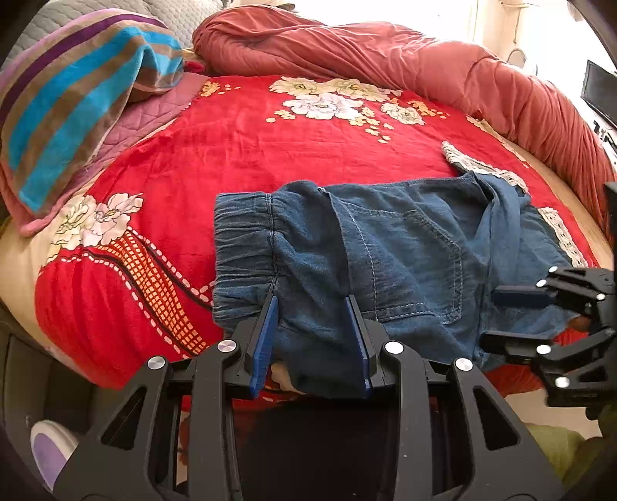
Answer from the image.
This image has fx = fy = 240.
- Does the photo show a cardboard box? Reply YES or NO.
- NO
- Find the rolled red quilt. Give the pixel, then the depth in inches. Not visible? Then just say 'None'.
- (424, 58), 18.9 inches
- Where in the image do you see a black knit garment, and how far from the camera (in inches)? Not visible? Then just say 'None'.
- None
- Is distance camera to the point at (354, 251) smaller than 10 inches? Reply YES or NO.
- YES
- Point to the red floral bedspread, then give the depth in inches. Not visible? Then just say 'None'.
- (251, 147), 11.5 inches
